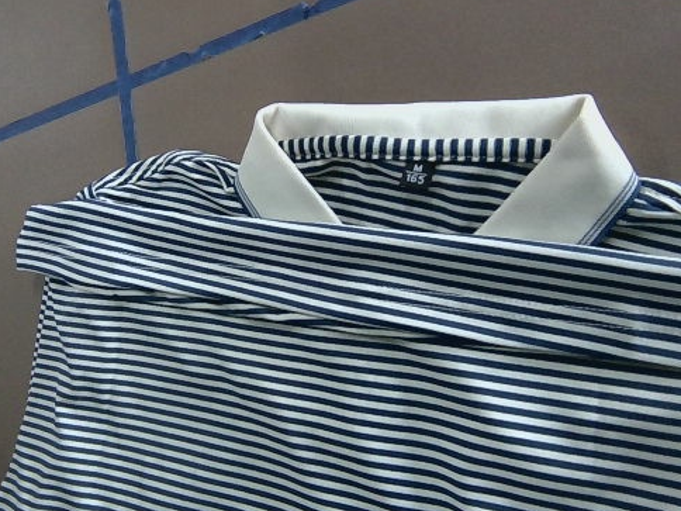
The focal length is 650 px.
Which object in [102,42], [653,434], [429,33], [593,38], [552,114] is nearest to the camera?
[653,434]

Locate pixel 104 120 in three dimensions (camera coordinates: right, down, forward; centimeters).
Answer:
(-14.7, -8.4, 40.2)

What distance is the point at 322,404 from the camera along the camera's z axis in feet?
0.959

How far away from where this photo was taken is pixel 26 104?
0.430 meters

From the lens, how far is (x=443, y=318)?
0.270 metres

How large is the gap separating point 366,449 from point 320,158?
135 millimetres

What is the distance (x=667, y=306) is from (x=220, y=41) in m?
0.270

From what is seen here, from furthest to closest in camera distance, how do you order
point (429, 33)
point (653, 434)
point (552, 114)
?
point (429, 33)
point (552, 114)
point (653, 434)

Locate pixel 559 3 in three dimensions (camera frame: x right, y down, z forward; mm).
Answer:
(100, -115, 308)

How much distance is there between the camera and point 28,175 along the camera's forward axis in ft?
1.384

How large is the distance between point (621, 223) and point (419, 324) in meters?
0.088

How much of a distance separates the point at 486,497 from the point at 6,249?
0.340 m

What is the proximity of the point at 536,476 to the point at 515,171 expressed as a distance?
12.5 centimetres

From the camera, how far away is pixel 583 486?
253mm

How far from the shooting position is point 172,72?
38.5 centimetres

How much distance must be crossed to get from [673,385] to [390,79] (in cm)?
19.1

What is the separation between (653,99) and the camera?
0.944 ft

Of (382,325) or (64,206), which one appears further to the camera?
(64,206)

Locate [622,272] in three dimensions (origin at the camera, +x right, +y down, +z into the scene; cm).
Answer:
(10.4, 0.6, 24.8)

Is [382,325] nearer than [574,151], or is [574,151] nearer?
[574,151]

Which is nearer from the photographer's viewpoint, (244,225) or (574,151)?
(574,151)

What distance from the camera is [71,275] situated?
0.339 m

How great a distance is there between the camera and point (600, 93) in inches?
11.67
